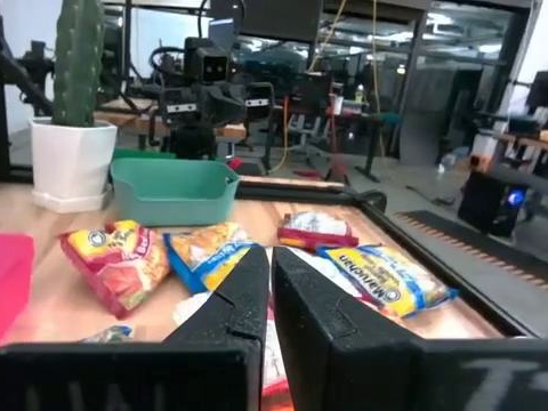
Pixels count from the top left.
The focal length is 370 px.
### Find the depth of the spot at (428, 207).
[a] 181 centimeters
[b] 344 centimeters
b

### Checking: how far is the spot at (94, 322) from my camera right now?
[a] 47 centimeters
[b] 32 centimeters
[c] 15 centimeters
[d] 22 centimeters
b

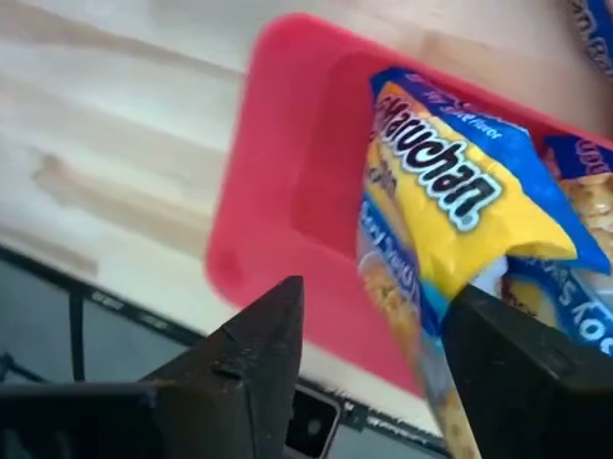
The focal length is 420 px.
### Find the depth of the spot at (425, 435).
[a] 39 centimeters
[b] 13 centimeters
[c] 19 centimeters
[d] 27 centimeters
d

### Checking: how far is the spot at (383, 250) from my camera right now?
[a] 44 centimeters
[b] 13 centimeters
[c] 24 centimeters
b

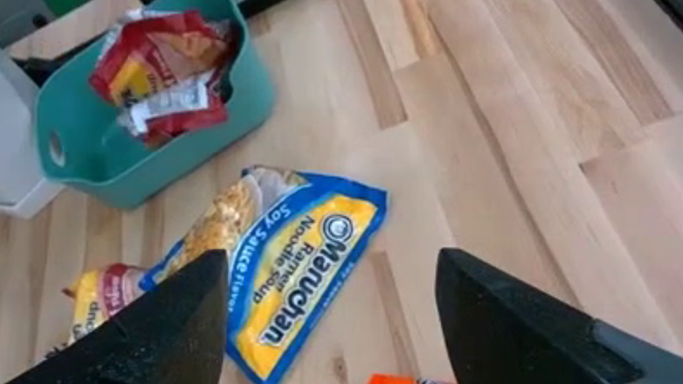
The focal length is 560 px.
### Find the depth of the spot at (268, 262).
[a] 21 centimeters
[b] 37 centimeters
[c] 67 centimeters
b

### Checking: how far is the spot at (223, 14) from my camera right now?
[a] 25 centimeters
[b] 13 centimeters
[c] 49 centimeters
c

